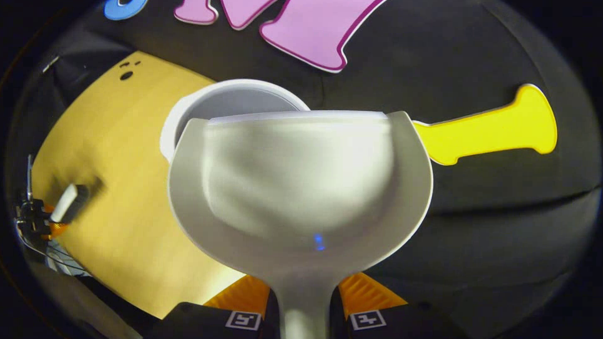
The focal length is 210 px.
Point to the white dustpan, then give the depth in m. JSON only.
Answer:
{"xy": [303, 184], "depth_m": 0.173}

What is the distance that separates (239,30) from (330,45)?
0.564 ft

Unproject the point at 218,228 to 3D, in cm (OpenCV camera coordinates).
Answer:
(-6.7, 5.4, 14.5)

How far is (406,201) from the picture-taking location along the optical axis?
14.2 centimetres

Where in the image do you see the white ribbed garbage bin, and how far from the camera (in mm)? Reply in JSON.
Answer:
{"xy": [228, 103], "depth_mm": 323}

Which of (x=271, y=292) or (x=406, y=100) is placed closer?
(x=271, y=292)

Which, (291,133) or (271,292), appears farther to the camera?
(291,133)

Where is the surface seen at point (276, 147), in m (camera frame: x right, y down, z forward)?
(-0.022, -0.022, 0.176)

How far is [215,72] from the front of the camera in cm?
45.6

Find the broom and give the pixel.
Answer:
(67, 201)

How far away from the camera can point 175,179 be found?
5.47 inches

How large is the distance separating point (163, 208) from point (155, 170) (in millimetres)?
112

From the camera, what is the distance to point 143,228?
0.352 meters

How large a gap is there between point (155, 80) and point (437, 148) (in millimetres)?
831

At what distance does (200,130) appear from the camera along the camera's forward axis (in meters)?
0.173

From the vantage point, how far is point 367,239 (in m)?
0.142

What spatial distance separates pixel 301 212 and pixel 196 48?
50.6 cm

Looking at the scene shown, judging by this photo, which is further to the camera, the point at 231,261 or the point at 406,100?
the point at 406,100

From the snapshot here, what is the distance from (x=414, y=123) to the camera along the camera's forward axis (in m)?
0.301

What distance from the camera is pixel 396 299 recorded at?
0.249 feet
